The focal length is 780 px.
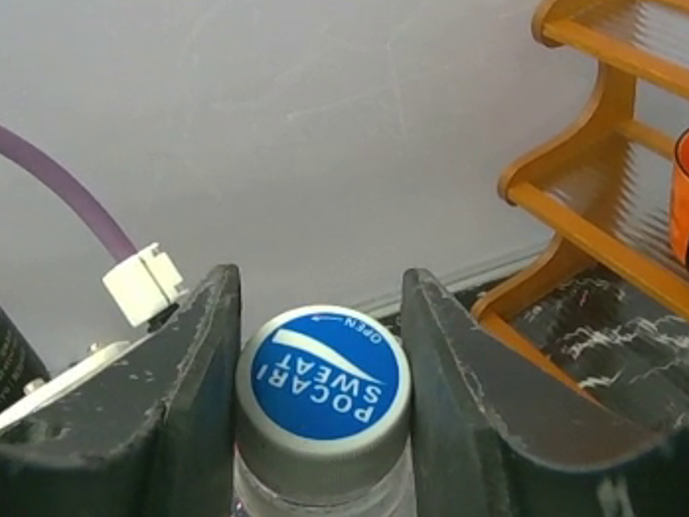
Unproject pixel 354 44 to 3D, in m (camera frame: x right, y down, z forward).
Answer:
(0.008, -0.182, 0.645)

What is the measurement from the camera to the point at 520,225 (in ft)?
2.743

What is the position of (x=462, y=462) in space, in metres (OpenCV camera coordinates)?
(0.013, 0.022, 0.087)

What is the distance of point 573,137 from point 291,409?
1.891ft

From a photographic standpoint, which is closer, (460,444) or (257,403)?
(460,444)

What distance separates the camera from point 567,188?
674 millimetres

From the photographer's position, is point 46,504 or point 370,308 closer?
point 46,504

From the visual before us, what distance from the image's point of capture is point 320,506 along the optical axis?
0.125 meters

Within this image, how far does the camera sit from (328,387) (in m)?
0.121

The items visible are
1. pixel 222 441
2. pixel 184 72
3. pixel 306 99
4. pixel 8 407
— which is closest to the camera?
pixel 222 441

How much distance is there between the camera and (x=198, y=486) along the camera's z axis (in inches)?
3.75

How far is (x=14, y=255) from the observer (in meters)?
0.690

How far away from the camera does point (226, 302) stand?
124 mm

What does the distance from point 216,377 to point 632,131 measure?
0.631 m

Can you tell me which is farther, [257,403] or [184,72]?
[184,72]

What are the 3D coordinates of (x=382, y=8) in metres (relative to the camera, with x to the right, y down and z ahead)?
(0.031, -0.209, 0.631)

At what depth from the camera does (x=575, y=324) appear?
72.7 cm

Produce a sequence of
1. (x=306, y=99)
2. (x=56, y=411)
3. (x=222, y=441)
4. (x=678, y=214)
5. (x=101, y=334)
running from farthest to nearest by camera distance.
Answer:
1. (x=101, y=334)
2. (x=306, y=99)
3. (x=678, y=214)
4. (x=222, y=441)
5. (x=56, y=411)

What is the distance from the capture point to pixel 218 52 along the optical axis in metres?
0.617

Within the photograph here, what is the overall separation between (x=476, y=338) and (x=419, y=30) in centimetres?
58.5

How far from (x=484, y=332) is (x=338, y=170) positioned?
62.4 centimetres

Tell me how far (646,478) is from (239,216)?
2.281 ft

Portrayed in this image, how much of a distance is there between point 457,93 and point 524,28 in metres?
0.083
